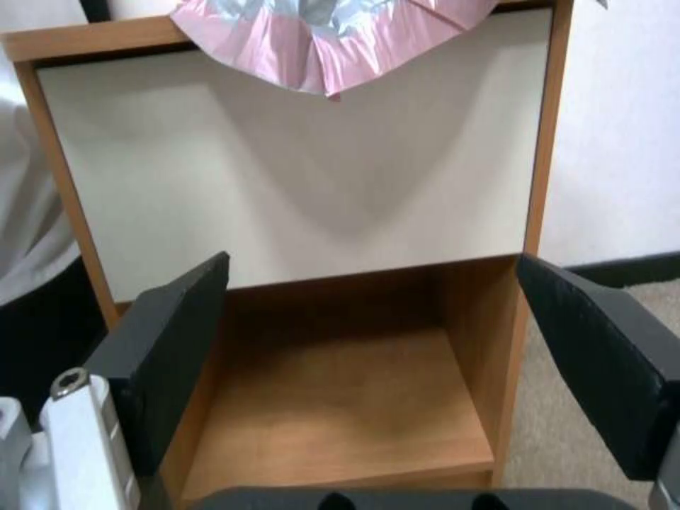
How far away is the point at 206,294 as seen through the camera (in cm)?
10.8

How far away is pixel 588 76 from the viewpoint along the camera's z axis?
570 millimetres

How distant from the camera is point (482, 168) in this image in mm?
270

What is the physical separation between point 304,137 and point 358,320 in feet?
1.24

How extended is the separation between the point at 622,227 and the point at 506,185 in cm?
58.2

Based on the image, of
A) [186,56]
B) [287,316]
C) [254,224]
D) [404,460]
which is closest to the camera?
[186,56]

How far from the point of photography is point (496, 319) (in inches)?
14.54

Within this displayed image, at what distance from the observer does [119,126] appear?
0.25 m

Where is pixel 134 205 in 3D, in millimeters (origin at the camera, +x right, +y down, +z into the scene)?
(-162, -29, 271)

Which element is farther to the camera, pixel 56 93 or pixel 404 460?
pixel 404 460

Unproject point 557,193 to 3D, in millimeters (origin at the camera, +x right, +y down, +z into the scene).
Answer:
(404, -86, 644)

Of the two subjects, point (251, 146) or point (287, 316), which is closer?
point (251, 146)

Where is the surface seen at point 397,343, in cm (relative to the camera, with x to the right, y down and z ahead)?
(9.0, 10.6, 54.9)

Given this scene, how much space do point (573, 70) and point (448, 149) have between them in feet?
1.50

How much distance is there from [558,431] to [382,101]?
49.4 centimetres

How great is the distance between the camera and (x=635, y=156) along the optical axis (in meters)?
0.62

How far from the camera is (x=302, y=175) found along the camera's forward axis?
0.876ft

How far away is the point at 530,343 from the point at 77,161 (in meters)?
0.70

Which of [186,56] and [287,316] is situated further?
[287,316]

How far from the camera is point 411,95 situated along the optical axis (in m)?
0.25

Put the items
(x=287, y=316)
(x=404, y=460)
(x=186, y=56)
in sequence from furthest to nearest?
(x=287, y=316)
(x=404, y=460)
(x=186, y=56)

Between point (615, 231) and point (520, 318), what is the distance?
20.51 inches

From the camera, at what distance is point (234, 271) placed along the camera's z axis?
0.29 m
